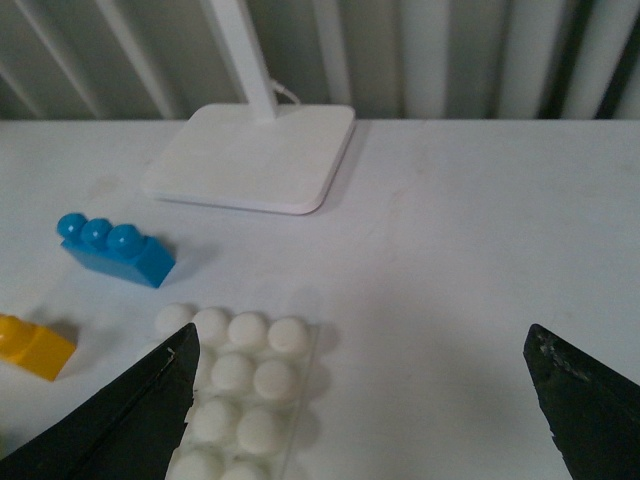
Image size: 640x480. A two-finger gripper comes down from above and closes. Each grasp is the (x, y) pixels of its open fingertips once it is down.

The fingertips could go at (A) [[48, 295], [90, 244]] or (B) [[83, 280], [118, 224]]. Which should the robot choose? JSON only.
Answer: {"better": "B", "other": "finger_hits_object"}

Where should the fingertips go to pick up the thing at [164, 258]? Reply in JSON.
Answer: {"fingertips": [[80, 281], [128, 220]]}

